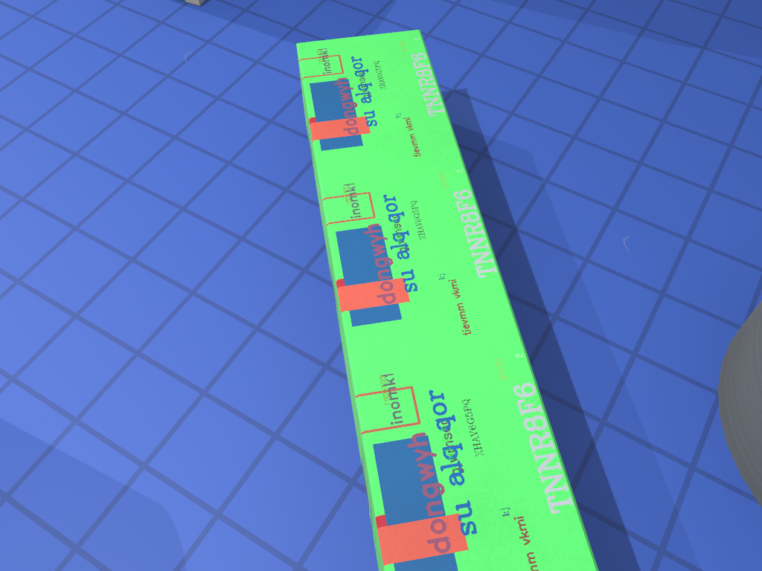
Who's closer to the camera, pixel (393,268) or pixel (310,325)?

pixel (393,268)

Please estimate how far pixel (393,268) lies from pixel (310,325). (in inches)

2 inches

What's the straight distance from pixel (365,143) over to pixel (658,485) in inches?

5 inches

